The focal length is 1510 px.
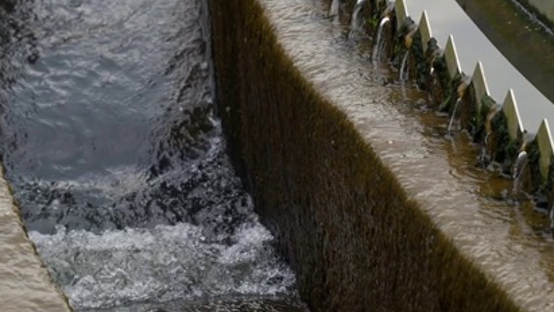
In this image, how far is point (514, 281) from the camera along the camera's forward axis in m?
4.13

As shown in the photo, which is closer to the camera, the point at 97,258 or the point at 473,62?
the point at 473,62

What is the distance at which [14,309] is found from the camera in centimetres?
390

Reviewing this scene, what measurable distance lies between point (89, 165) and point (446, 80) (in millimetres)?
2994

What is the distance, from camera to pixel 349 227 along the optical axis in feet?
18.3

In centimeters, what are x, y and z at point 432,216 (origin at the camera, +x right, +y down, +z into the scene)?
(47, 19, 460)

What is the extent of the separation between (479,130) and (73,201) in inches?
120

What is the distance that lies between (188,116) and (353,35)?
2.09 m

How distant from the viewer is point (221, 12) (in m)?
7.72

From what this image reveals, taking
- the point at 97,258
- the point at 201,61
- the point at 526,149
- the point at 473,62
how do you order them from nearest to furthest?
the point at 526,149
the point at 473,62
the point at 97,258
the point at 201,61

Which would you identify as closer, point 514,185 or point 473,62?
point 514,185

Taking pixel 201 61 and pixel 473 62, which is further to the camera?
pixel 201 61

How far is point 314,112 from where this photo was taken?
227 inches

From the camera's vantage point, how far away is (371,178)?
512 centimetres

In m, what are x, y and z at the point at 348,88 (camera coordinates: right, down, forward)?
(0.27, -0.25, 5.62)

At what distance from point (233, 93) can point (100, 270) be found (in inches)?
50.6

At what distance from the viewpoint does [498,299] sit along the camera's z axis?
415cm

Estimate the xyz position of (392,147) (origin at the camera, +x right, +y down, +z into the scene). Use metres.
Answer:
(0.39, -0.03, 5.06)

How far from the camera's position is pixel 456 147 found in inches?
196

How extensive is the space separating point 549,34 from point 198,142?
2.41 meters

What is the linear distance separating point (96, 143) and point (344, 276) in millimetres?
2564

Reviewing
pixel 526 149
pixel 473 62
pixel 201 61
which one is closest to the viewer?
pixel 526 149

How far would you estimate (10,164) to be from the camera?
7.76 metres
